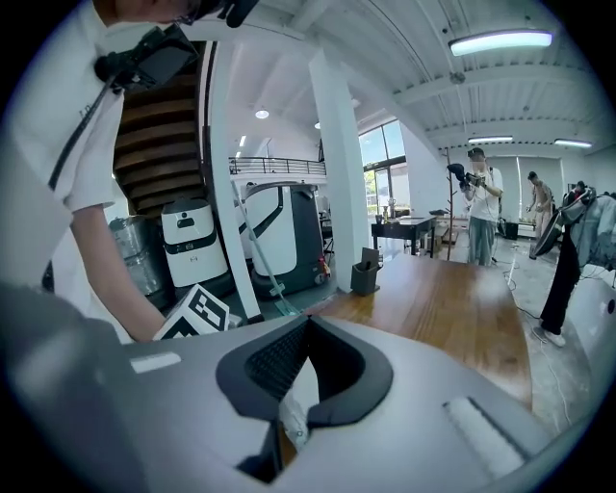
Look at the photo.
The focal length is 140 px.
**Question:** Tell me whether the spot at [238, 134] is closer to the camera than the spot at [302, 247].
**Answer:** no

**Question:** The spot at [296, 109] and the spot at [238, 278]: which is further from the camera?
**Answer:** the spot at [296, 109]

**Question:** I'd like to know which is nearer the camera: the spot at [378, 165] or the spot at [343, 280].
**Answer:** the spot at [343, 280]

